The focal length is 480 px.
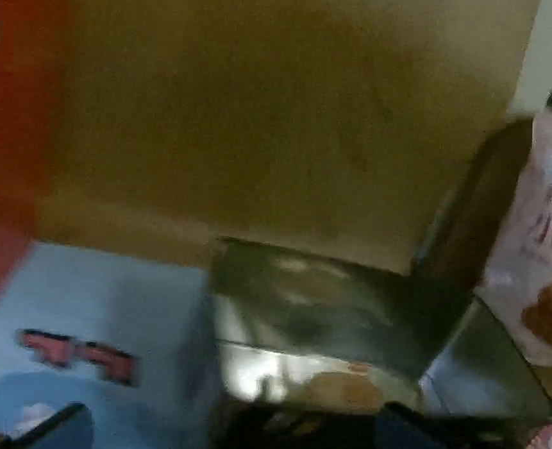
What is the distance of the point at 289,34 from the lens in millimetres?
331

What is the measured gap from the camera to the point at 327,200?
41.6cm

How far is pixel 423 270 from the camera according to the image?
1.554 ft

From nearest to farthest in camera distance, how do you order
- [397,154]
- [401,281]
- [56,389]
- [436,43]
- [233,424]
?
1. [233,424]
2. [56,389]
3. [401,281]
4. [436,43]
5. [397,154]

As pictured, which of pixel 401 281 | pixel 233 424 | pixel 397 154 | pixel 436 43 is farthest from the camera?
pixel 397 154

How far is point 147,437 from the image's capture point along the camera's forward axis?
22.7cm

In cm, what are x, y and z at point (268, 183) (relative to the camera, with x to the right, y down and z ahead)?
(-0.6, -3.4, 39.6)

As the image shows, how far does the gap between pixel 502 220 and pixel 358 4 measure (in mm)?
243

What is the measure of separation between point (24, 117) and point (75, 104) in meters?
0.077

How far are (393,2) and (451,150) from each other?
14.5 cm

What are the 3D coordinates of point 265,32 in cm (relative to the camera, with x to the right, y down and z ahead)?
(-0.6, -14.0, 32.7)

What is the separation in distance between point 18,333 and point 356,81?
298mm

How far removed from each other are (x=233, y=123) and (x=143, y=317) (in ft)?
0.524

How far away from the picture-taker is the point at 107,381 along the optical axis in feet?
0.822

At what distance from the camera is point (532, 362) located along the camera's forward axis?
42.4 centimetres

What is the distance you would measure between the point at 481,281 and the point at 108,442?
0.360 m

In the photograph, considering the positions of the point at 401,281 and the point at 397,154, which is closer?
the point at 401,281

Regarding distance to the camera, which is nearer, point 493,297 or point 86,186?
point 86,186

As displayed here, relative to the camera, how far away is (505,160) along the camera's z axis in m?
0.420

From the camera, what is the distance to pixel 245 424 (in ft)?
0.589

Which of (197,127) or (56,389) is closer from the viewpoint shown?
(56,389)

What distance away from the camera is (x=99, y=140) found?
1.133ft

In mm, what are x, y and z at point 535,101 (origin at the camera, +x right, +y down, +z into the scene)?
(254, -129, 411)
